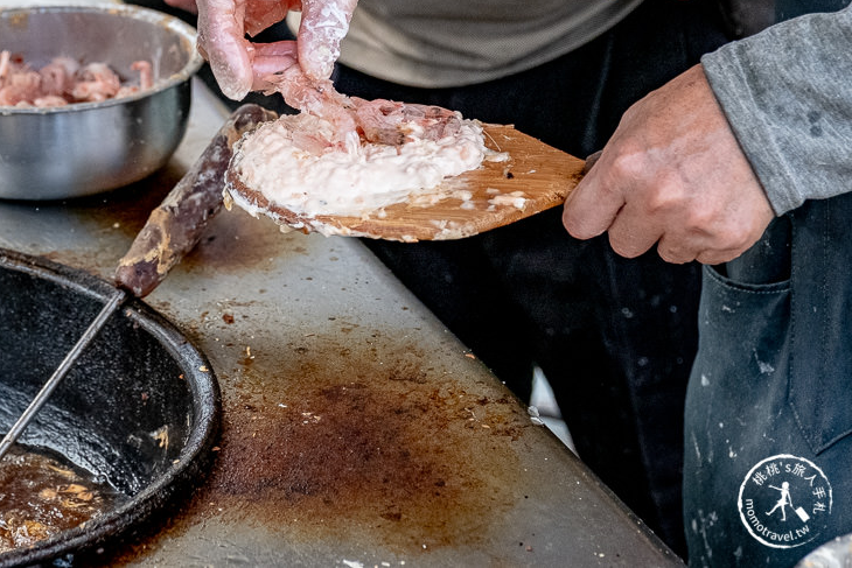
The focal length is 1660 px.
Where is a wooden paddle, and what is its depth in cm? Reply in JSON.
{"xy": [449, 198], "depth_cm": 93.7}
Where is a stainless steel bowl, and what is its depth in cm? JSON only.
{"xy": [55, 130], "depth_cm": 106.1}
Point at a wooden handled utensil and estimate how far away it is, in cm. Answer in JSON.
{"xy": [144, 265], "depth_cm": 95.5}
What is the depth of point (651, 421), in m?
1.261
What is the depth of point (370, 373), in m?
0.943
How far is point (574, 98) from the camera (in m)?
1.271
